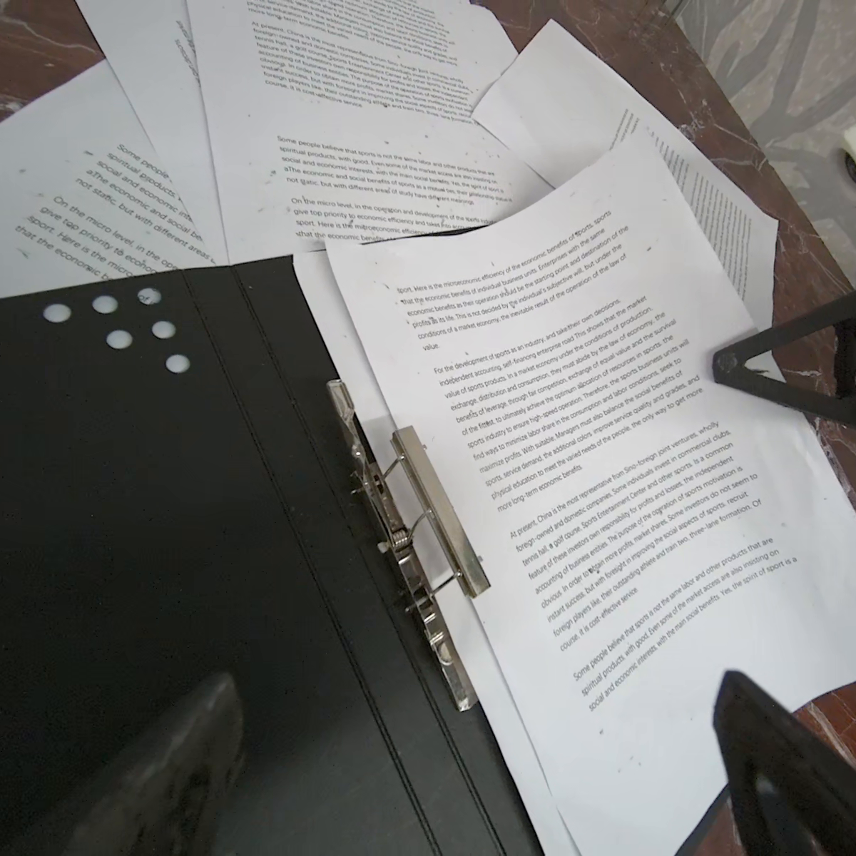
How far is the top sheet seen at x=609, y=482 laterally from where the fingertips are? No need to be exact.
75 mm to the right
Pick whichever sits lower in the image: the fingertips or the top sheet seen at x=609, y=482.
the fingertips
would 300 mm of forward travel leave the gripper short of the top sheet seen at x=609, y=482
nope
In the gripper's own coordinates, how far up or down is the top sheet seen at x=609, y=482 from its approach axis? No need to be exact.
55 mm down
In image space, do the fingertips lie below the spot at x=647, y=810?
nope
